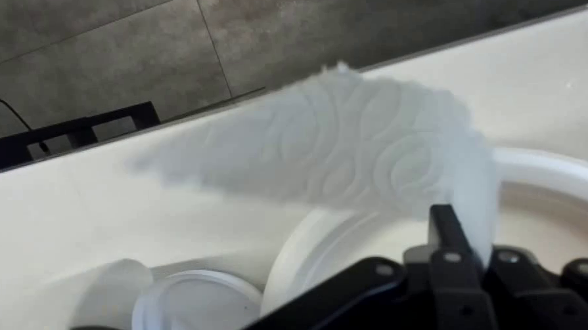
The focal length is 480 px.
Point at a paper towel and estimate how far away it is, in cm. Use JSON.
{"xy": [355, 143], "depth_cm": 22.4}
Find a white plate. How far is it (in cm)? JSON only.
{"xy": [197, 305], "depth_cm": 28.2}
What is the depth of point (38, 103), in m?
1.361
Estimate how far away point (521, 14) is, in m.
1.006
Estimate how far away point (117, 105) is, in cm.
130.9
